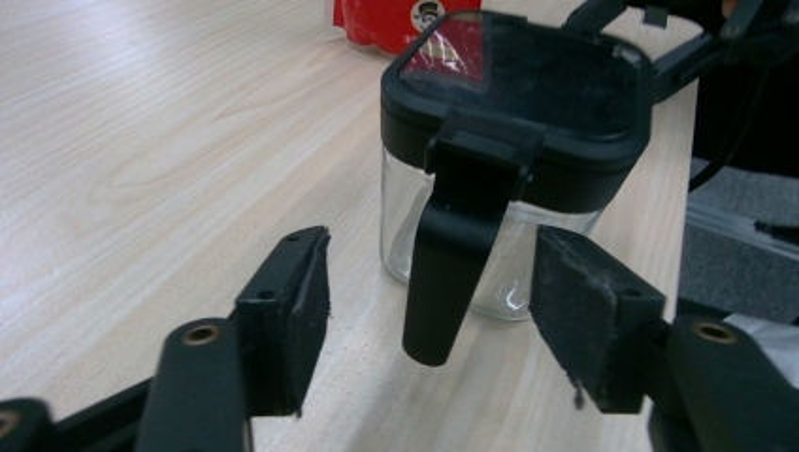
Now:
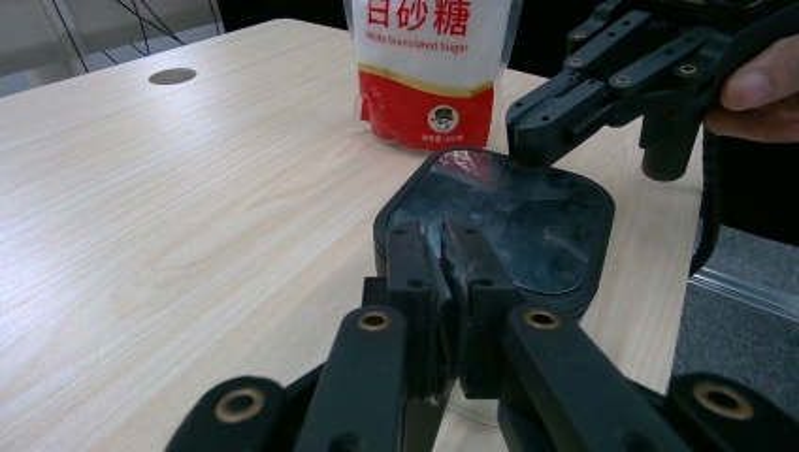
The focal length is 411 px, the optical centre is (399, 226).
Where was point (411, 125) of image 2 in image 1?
[392, 24]
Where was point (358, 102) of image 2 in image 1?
[330, 5]
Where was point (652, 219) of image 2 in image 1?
hidden
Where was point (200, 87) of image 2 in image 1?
out of view
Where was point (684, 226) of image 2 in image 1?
[683, 126]
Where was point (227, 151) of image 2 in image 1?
[181, 62]
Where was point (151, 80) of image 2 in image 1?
out of view
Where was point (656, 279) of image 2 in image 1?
[659, 176]
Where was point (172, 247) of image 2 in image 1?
[128, 163]
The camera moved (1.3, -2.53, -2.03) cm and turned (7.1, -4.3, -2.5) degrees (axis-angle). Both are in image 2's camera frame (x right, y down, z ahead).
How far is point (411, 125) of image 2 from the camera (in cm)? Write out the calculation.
In image 1: (392, 24)
Lens distortion: small
With the camera's turn undone = (392, 24) rotated by (-7.1, 4.3, 2.5) degrees = (430, 84)
Shift in y = 84 - 125 = -41 px
Pixels from centre = 84 - 226 = -142 px
Depth = (focal length · move down - pixels from centre · move ahead) / shift = (411 · (-2.53) - (-142) · (-2.03)) / (-41) = (-1039.83 - 288.26) / (-41) = -1328.09 / (-41) = 32.4 cm
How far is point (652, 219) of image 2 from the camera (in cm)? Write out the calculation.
In image 1: hidden, so can't triangulate
Estimated depth ≈ 28.3 cm
